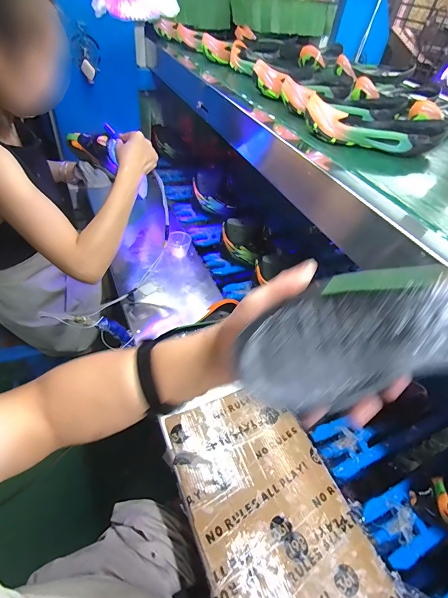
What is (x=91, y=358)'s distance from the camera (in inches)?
14.25

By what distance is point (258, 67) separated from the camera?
678 millimetres

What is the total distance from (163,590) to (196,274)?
63.7 centimetres

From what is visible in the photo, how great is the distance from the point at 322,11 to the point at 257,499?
165.1cm

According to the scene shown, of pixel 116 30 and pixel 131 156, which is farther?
pixel 116 30

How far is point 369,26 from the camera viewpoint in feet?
4.330

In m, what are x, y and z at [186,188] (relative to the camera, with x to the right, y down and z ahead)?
(-0.145, -0.423, 1.236)

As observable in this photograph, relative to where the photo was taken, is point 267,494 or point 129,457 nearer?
point 267,494

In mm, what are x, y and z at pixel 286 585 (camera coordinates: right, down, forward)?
(85, 392, 440)

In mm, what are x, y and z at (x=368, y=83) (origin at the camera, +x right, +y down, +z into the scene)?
(323, -483, 721)

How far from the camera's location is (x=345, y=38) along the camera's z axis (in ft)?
4.371

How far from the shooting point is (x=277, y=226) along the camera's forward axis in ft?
3.531

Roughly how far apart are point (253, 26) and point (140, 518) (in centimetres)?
151.5

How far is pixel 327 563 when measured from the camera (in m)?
0.460

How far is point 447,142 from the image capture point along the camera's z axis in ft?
2.303

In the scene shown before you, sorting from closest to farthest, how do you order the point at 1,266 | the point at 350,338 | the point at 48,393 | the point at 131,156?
the point at 350,338 → the point at 48,393 → the point at 131,156 → the point at 1,266

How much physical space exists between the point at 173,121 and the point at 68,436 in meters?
1.263

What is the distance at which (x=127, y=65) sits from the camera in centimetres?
105.1

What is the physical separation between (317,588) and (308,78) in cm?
102.5

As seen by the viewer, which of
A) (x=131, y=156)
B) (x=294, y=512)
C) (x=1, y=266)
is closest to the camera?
(x=294, y=512)

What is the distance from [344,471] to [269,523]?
0.614ft

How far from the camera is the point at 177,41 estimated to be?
3.287 ft
